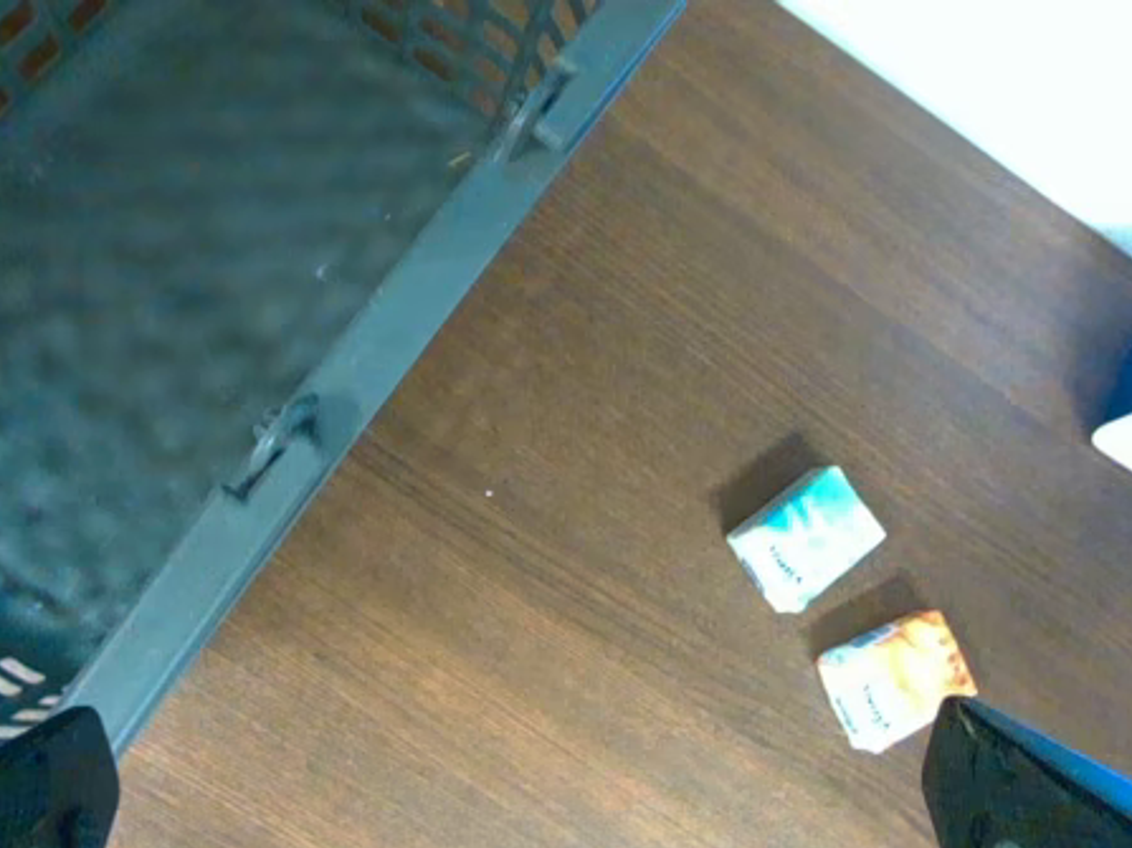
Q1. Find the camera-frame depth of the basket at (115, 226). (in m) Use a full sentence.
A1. The range from the camera to the basket at (115, 226) is 0.424 metres.

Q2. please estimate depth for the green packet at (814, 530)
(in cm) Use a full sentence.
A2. In this image, the depth of the green packet at (814, 530) is roughly 46.1 centimetres.

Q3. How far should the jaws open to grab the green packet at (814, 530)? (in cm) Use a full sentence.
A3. The span of the green packet at (814, 530) from edge to edge is 7.7 centimetres.

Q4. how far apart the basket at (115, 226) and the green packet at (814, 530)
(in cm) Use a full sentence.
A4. The distance from the basket at (115, 226) to the green packet at (814, 530) is 40.9 centimetres.

